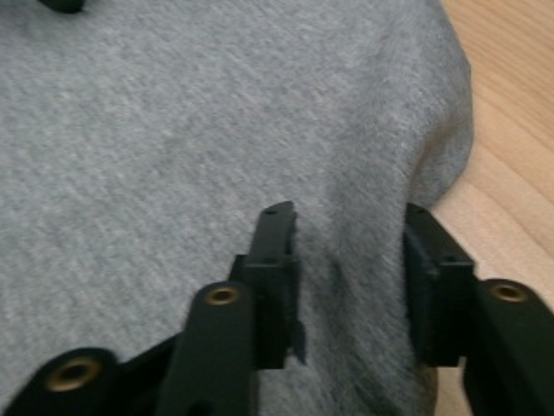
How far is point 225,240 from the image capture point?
0.313ft

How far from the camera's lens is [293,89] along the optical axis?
0.373ft

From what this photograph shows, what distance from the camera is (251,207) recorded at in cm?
9.8

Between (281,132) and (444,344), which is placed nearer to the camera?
(444,344)

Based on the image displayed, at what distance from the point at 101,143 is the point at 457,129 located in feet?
0.33

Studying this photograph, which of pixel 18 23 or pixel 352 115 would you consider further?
pixel 18 23

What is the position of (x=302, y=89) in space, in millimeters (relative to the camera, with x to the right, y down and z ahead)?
(8, -36, 113)

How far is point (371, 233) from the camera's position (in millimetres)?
81

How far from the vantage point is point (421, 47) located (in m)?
0.09

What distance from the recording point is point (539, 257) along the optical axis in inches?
4.00

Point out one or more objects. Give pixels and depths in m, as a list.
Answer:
- hat (116,130): 0.118 m

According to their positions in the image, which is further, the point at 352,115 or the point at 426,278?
the point at 352,115

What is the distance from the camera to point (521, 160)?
11.4 cm

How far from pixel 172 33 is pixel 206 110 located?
5.0 cm

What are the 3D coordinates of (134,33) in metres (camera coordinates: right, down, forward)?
(-0.054, -0.067, 0.148)

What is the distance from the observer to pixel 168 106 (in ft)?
0.40

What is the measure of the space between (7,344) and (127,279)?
3.6cm

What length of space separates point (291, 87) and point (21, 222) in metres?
0.09
